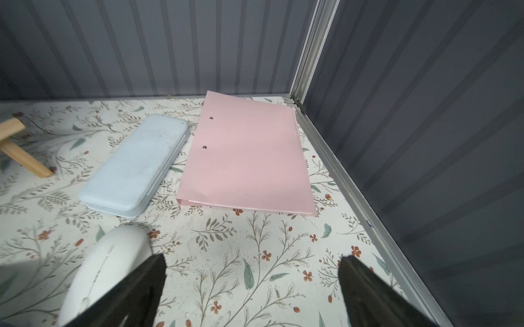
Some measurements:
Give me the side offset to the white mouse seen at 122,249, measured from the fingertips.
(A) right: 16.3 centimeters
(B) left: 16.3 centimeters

B

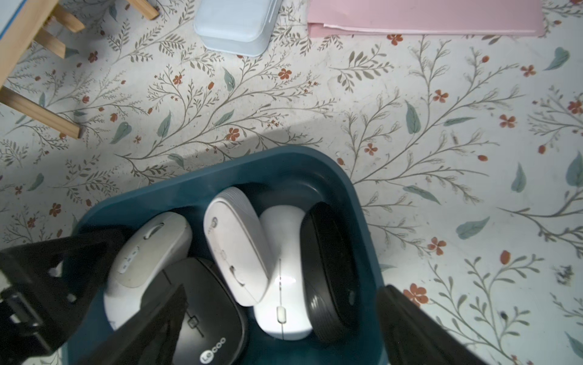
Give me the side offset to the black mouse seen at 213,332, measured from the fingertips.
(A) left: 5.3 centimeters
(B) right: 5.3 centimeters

A

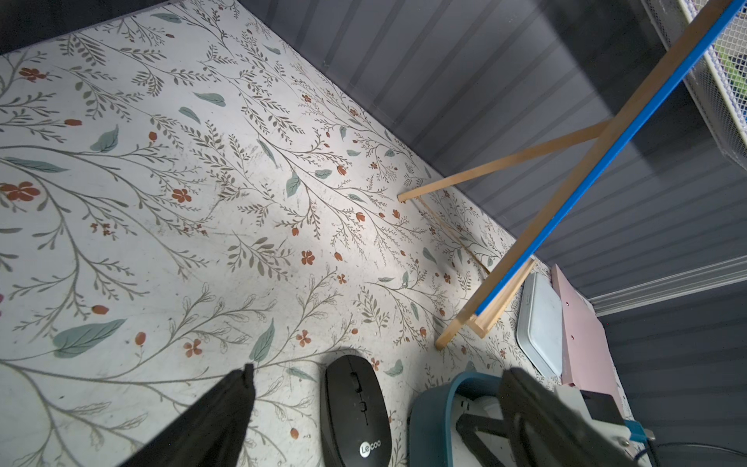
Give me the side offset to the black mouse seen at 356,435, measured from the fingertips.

Left: 1.3 centimeters.

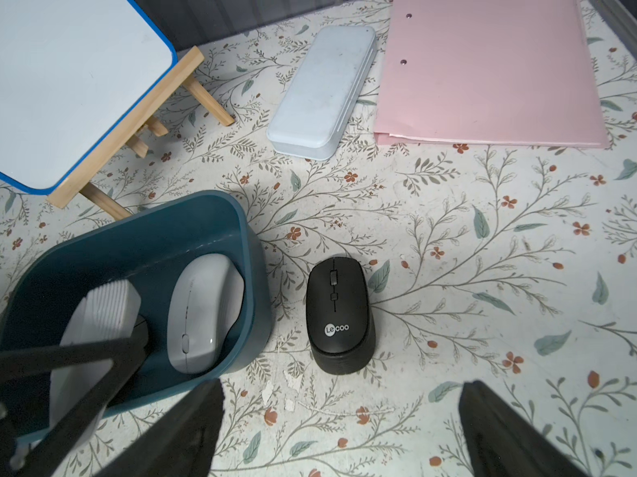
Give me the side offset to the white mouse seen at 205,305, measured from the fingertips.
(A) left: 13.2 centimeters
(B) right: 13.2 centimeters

A

